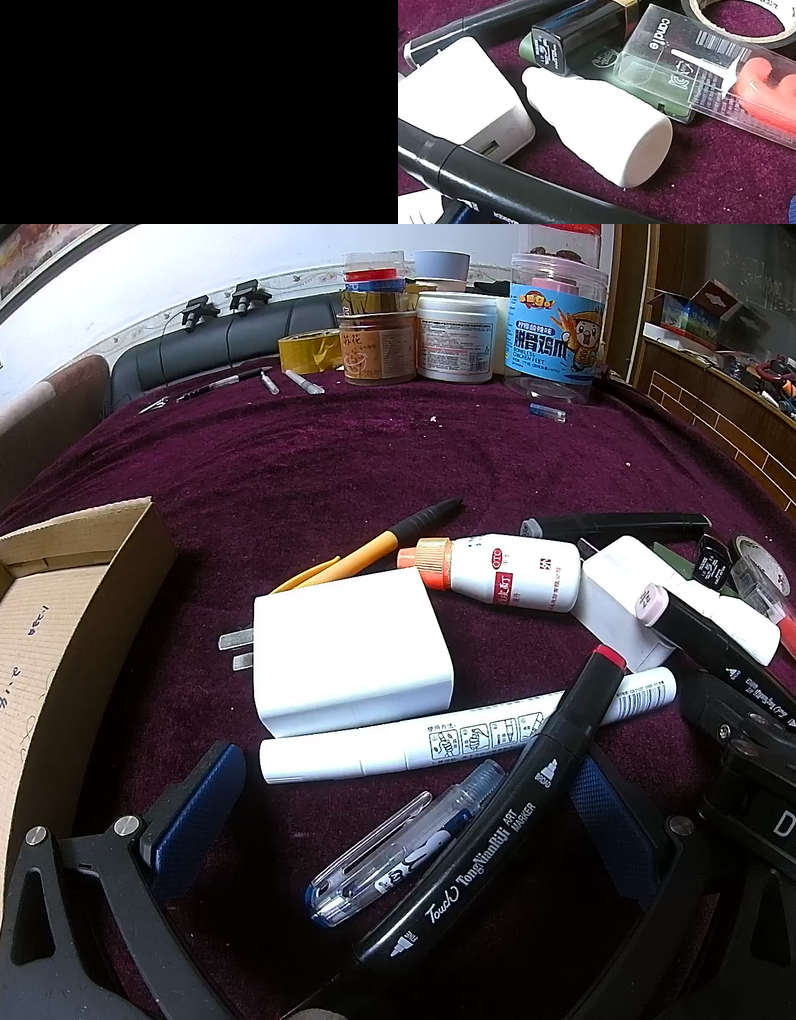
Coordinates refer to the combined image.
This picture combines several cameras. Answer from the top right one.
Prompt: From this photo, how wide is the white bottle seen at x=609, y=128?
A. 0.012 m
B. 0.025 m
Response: B

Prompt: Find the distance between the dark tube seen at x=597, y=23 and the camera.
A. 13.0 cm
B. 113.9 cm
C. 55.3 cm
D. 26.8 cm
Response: A

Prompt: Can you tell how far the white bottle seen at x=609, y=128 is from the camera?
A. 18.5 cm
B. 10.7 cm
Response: B

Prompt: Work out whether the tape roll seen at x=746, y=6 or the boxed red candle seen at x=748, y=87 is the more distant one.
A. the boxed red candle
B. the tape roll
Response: B

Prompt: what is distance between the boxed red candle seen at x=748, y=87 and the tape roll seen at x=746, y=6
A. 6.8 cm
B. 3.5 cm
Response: A

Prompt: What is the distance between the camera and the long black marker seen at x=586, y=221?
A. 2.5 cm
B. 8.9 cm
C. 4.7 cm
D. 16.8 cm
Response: B

